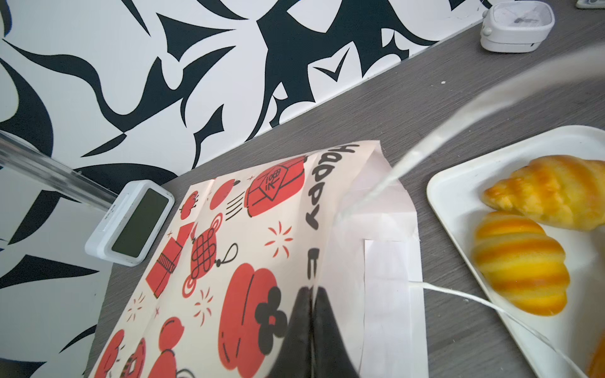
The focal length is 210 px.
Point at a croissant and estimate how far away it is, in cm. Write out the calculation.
Position in the image: (517, 256)
Edges: (500, 294), (545, 234)
Apparent span = √((545 - 500)² + (294 - 234)²) = 75 px
Actual span ≈ 6.7 cm
Distance = focal length · actual span / apparent span = 210 · 6.7 / 75 = 18.8 cm
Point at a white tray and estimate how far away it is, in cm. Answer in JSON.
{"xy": [467, 213], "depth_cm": 26.4}
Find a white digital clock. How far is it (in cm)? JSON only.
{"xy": [120, 240], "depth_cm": 34.9}
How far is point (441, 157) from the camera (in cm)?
31.7
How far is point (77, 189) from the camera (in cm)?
44.4
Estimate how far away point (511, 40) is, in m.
0.362
